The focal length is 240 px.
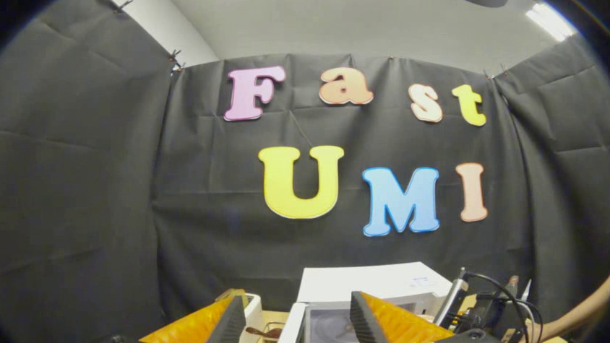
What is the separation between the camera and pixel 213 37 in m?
2.278

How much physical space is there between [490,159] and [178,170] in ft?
5.086

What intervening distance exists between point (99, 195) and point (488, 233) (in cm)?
170.4

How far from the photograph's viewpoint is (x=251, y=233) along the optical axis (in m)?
0.881

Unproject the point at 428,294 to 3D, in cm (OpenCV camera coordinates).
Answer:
(32.7, 34.5, 45.2)

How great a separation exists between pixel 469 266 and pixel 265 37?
305.7 cm

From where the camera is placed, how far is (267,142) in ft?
3.274

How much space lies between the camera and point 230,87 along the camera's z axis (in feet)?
3.503

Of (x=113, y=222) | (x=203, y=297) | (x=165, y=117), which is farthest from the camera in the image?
(x=165, y=117)

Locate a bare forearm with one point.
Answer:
(585, 305)

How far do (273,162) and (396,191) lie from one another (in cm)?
54.3

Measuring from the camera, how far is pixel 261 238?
2.883 feet

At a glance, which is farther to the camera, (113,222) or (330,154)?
(330,154)

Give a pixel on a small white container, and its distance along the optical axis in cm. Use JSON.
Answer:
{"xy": [251, 323], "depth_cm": 54.0}

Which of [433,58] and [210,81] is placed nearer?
[210,81]

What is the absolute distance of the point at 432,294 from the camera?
44.6 centimetres

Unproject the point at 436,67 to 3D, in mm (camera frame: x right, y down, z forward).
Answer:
(763, -709, 1057)

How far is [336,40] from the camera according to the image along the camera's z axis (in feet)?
7.498

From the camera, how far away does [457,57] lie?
196.3 centimetres
